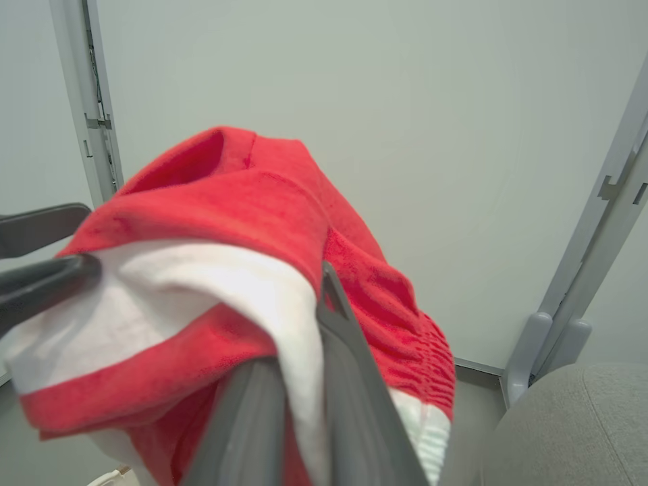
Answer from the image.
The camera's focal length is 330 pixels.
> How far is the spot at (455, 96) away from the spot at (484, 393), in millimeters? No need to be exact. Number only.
622
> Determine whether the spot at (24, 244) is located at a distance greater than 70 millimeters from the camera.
yes
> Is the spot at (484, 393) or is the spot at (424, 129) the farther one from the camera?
spot at (484, 393)
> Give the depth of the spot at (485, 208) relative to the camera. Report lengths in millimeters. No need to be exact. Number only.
605
